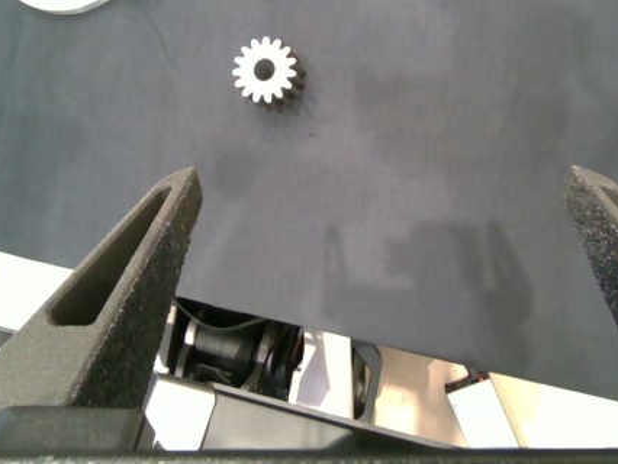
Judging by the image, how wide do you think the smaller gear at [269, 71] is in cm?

I'd say 4 centimeters.

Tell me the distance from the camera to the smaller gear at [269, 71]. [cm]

It's 31 centimeters away.

